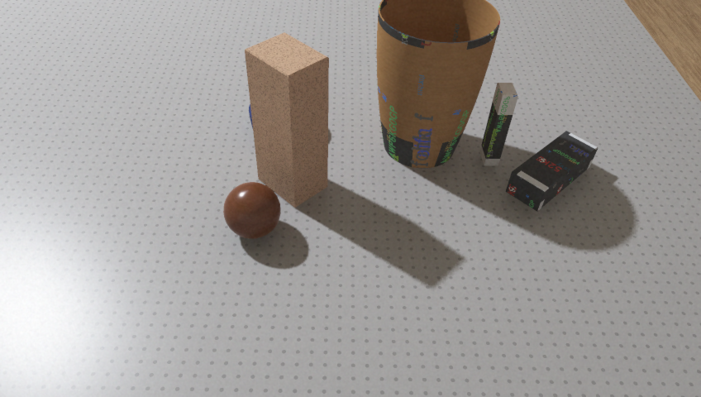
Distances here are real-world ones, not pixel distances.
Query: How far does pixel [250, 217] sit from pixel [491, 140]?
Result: 21.8 cm
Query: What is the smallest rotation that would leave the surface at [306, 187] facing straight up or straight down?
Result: 90°
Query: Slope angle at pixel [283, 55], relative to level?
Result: 0°
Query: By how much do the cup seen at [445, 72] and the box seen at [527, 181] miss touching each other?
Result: 5.4 cm
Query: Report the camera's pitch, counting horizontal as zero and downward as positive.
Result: 44°
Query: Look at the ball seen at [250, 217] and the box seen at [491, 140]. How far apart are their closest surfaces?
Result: 19.0 cm
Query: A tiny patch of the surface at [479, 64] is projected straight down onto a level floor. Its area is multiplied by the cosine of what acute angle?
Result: 87°
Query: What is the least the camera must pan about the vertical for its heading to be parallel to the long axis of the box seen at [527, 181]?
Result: 45°
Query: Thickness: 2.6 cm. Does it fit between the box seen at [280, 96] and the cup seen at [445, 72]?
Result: Yes
